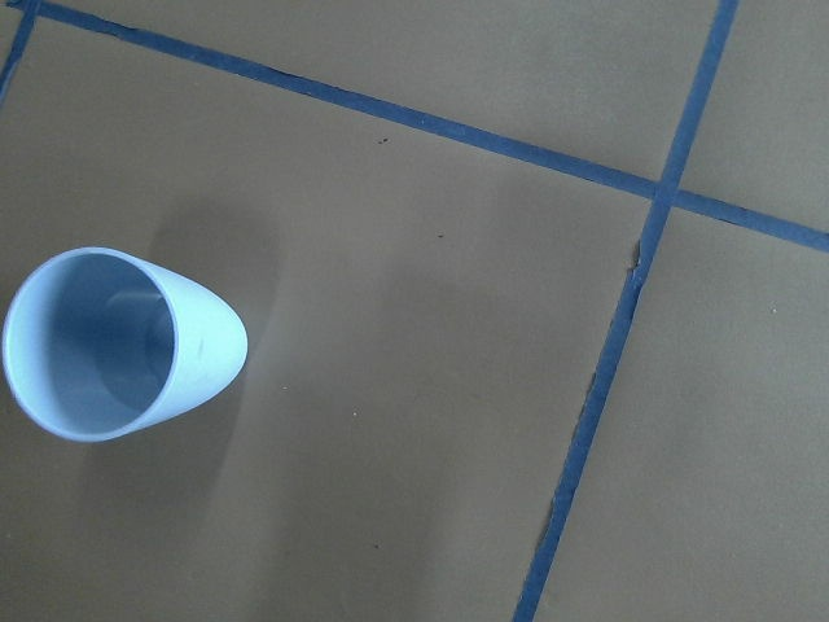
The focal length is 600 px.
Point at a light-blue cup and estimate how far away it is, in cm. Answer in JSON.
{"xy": [119, 344], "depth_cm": 31.8}
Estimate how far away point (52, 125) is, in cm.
36.5
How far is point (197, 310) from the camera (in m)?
0.267
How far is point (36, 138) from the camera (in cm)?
36.5
